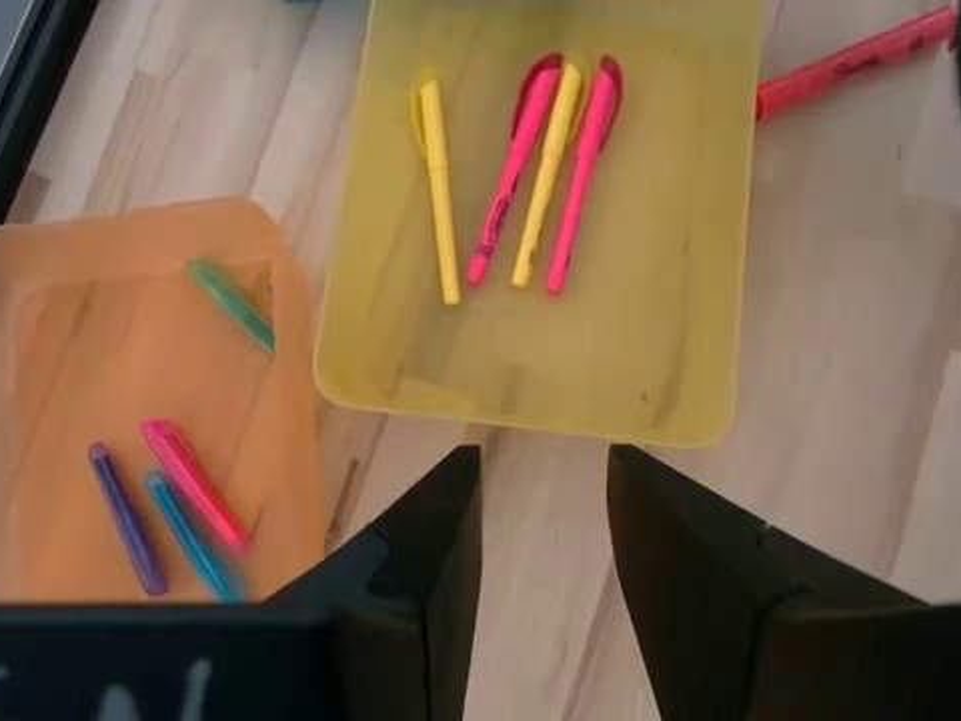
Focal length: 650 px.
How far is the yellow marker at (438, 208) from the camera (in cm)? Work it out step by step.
Real size ≈ 12.7 cm
Opposite edges: (424, 83), (449, 304)
Size in pixels = √((449 - 424)² + (304 - 83)²) = 222 px
Depth = focal length × real size / size in pixels = 650 × 12.7 / 222 = 37.2 cm
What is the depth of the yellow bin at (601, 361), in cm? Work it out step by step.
Real size ≈ 22.1 cm
Opposite edges: (345, 198), (745, 226)
Size in pixels = √((745 - 345)² + (226 - 198)²) = 401 px
Depth = focal length × real size / size in pixels = 650 × 22.1 / 401 = 35.8 cm
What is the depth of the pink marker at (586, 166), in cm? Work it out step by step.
Real size ≈ 13.6 cm
Opposite edges: (554, 292), (615, 60)
Size in pixels = √((615 - 554)² + (292 - 60)²) = 240 px
Depth = focal length × real size / size in pixels = 650 × 13.6 / 240 = 36.8 cm
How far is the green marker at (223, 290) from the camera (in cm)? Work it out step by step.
Real size ≈ 6.5 cm
Opposite edges: (195, 260), (274, 345)
Size in pixels = √((274 - 195)² + (345 - 260)²) = 116 px
Depth = focal length × real size / size in pixels = 650 × 6.5 / 116 = 36.4 cm
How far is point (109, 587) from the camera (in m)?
0.346
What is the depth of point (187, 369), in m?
0.359
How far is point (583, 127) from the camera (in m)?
0.360
